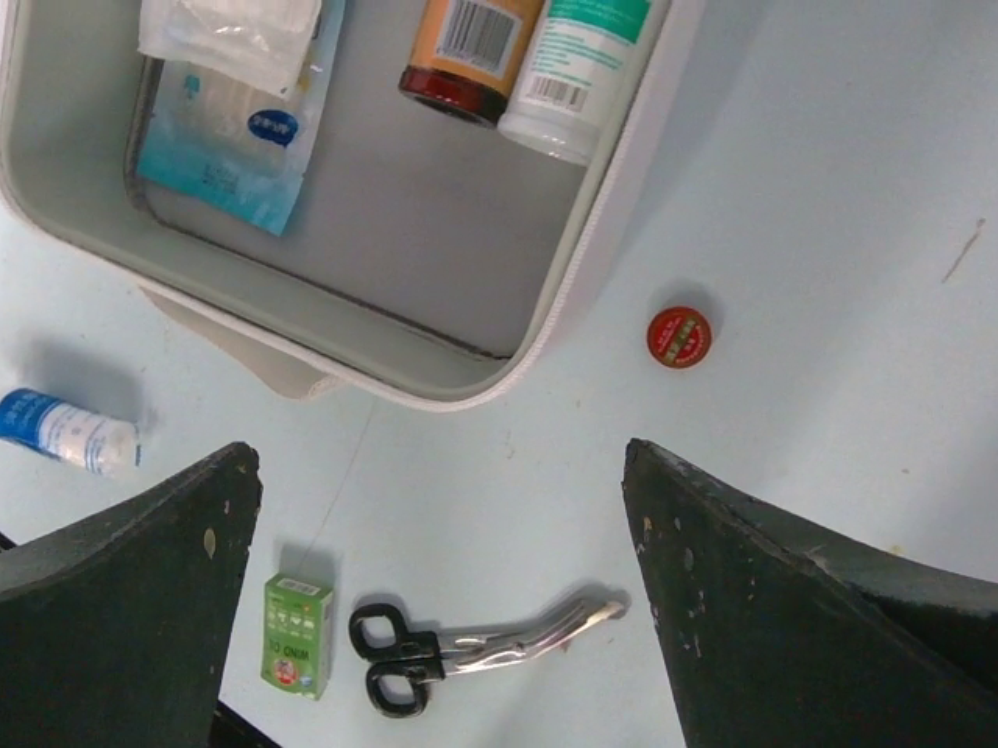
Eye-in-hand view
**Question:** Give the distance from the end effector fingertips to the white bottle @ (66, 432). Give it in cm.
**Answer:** ~29.8 cm

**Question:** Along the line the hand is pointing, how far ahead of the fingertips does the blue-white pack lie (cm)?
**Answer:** ~21.2 cm

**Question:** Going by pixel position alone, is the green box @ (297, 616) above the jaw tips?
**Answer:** no

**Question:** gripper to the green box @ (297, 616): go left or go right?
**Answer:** left

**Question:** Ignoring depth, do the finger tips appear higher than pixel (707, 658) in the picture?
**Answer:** yes

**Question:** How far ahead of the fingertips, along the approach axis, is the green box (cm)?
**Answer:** ~4.3 cm

